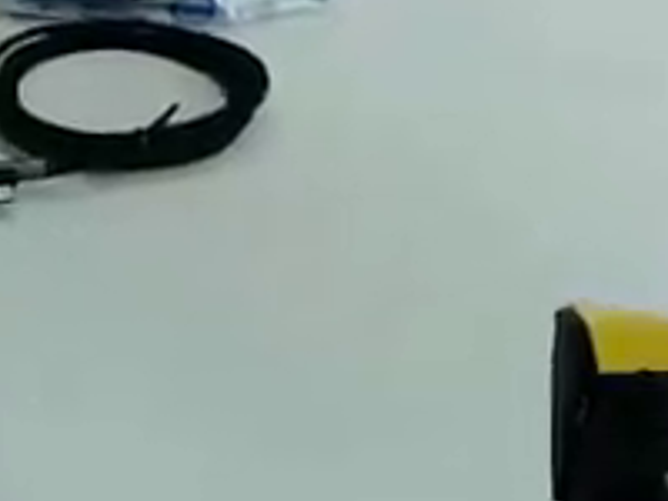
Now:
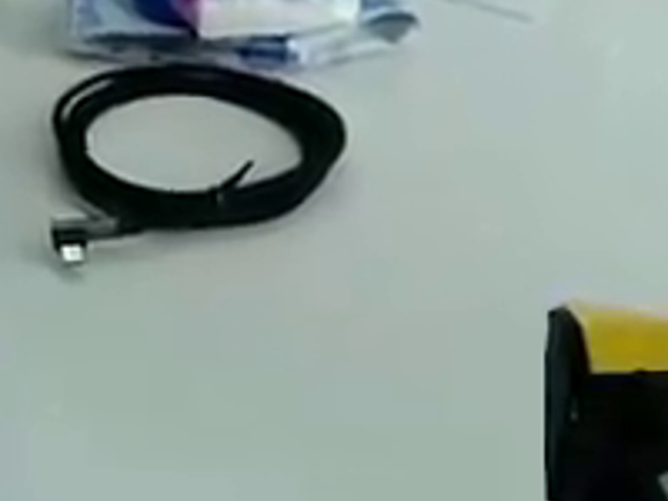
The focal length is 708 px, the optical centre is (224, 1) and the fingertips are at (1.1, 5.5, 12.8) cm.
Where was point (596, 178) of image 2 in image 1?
[531, 129]
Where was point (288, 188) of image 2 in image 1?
[213, 131]
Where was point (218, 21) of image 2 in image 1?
out of view
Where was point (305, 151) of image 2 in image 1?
[230, 96]
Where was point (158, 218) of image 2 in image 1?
[85, 160]
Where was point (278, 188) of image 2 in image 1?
[203, 131]
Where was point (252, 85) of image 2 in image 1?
[180, 38]
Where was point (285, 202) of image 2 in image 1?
[210, 144]
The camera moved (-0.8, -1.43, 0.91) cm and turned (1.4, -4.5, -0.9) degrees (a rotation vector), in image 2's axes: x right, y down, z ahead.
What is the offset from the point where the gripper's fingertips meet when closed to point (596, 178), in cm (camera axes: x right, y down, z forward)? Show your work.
Same point in image 1: (531, 129)
Lens distortion: too large to triangulate
Depth ≈ 31.7 cm
Right of the camera ≈ 18.9 cm
Down from the camera ≈ 9.0 cm
Offset = (right, down, depth) - fingertips = (18.9, 9.0, 31.7) - (1.1, 5.5, 12.8) = (17.8, 3.5, 18.9) cm
Is that point where the fingertips would close? no
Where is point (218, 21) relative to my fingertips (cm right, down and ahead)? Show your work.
Same point in image 1: out of view, so can't triangulate
Depth ≈ 37.6 cm
Right of the camera = (x - centre x) * depth / focal length = (218 - 224) * 37.6 / 708 = -0.3 cm
Down from the camera = (y - centre y) * depth / focal length = (21 - 1) * 37.6 / 708 = 1.1 cm
Offset = (right, down, depth) - fingertips = (-0.3, 1.1, 37.6) - (1.1, 5.5, 12.8) = (-1.4, -4.4, 24.8) cm
Is that point where the fingertips would close? no
